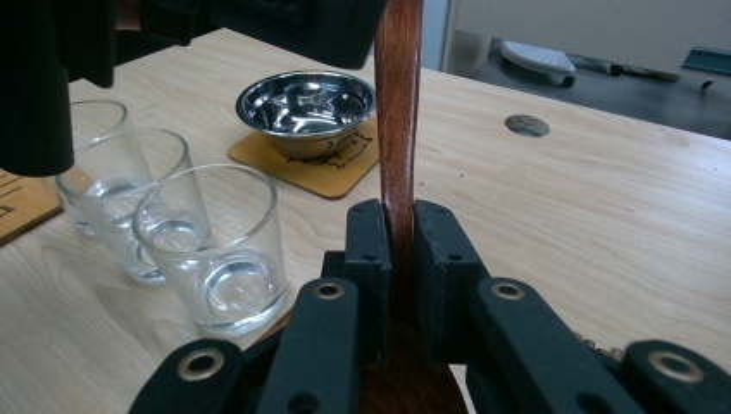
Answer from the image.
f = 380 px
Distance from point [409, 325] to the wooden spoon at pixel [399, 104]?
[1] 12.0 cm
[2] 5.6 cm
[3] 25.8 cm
[2]
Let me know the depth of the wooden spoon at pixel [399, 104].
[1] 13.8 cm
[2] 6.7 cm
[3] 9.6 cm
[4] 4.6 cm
[3]
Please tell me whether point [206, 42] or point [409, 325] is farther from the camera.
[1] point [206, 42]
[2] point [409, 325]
[1]
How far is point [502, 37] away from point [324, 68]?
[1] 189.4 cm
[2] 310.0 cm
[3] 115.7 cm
[3]
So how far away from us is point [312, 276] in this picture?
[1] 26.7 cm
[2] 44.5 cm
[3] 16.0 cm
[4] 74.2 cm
[1]
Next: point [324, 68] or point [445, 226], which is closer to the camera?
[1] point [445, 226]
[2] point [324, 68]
[1]
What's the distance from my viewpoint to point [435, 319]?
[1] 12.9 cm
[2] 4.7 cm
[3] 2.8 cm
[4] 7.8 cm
[4]
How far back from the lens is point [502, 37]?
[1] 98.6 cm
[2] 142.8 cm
[2]
